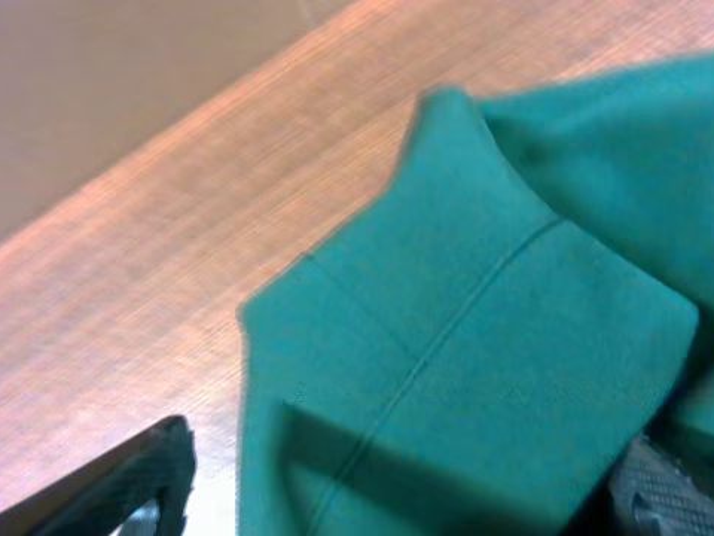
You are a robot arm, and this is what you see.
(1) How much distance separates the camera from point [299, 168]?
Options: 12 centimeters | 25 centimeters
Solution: 25 centimeters
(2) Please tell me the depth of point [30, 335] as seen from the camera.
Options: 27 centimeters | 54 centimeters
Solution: 27 centimeters
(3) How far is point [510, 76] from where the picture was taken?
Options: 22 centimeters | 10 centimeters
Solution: 22 centimeters
